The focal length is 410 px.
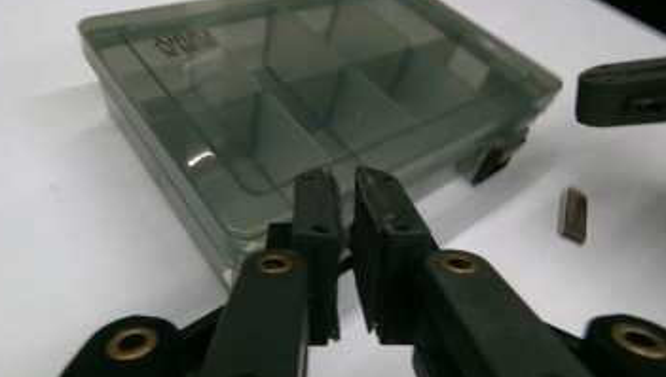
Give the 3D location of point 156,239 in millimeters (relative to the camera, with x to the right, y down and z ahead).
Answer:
(-73, 21, 167)

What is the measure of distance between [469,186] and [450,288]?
0.176 meters

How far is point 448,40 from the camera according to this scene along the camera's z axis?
0.252 meters

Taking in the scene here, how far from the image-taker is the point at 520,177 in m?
0.245

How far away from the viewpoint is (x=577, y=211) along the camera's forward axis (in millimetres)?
230

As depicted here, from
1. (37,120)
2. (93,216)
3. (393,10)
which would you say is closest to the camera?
(93,216)

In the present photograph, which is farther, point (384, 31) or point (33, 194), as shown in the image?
point (384, 31)

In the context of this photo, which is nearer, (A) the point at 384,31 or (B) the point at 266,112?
(B) the point at 266,112

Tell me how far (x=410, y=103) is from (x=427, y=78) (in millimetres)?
19

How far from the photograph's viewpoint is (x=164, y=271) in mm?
159

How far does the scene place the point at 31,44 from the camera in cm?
22.6

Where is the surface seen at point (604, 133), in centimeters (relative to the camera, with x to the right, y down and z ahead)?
(19.1, -3.9, 29.9)

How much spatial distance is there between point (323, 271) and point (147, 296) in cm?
10.4

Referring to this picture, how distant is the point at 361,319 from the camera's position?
165 mm

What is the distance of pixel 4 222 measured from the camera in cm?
15.7

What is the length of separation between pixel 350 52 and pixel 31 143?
18.2 centimetres

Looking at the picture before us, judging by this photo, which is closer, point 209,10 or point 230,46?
point 209,10

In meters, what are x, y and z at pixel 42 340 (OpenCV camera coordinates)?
(-0.099, 0.052, 0.133)

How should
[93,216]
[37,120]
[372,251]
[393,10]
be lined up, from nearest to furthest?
[372,251], [93,216], [37,120], [393,10]

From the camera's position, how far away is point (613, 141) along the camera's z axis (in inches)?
11.62

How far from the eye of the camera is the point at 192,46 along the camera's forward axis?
0.184 metres

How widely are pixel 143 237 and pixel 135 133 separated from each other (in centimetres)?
4.6

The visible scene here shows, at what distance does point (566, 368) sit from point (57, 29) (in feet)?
0.965
